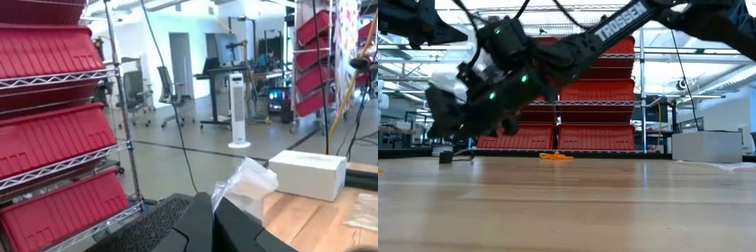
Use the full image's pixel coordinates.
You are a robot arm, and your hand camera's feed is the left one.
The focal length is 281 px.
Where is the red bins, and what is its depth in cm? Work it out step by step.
Pixel: (10, 130)
Endpoints: (33, 114), (48, 164)
Span in the image = sqrt((48 - 33)**2 + (164 - 114)**2) = 52 px
Physical span ~ 20.9 cm
Depth = focal length * physical span / span in the image = 281 * 20.9 / 52 = 112.9 cm
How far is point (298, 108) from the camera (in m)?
3.580
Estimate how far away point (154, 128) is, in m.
5.100
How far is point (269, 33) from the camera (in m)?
4.601
